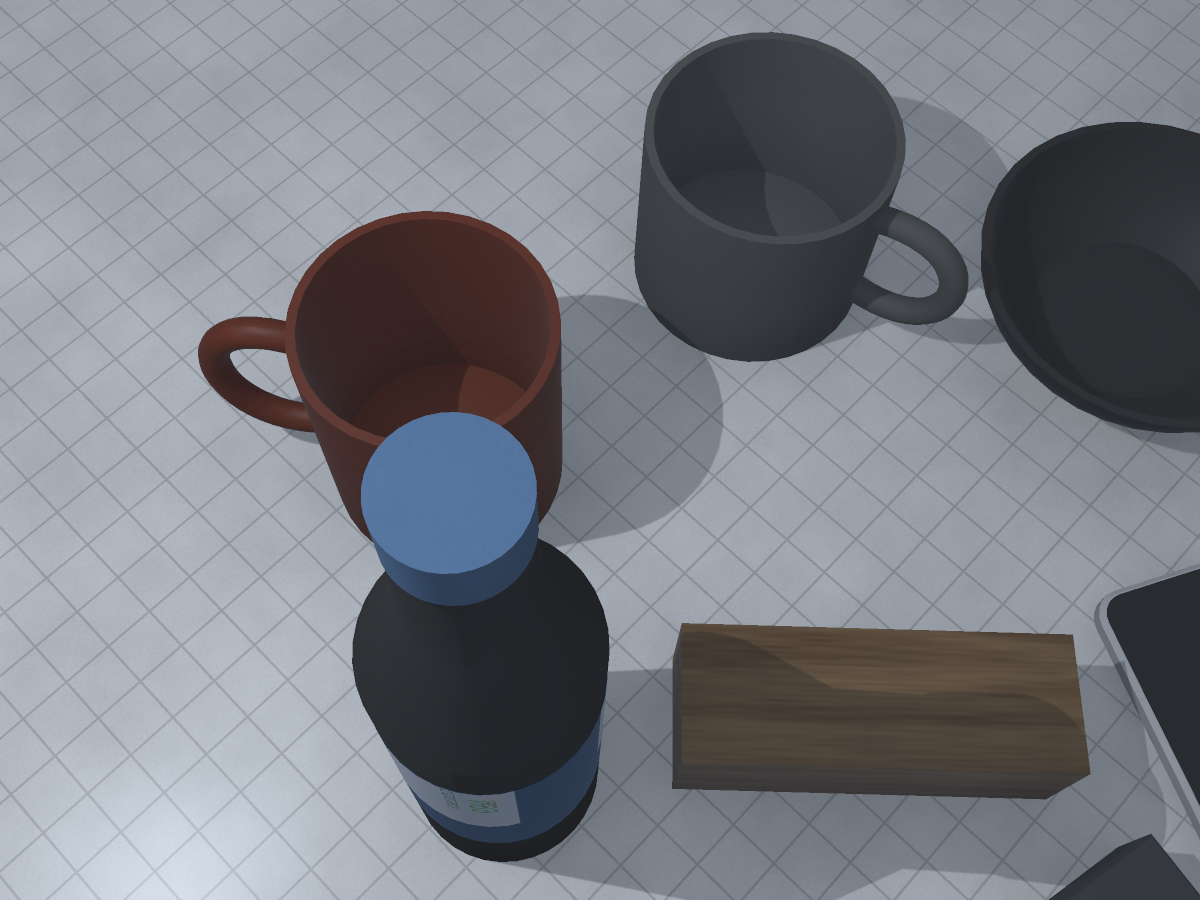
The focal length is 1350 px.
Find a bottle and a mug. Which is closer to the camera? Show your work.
Bottle: pixel (479, 641), depth ~ 25.9 cm
Mug: pixel (775, 174), depth ~ 53.5 cm
Depths: 25.9 < 53.5
Answer: bottle
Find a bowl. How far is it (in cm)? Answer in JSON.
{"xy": [1103, 271], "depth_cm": 52.0}
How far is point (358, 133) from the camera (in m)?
0.55
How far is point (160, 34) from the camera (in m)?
0.56
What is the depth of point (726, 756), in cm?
40.1
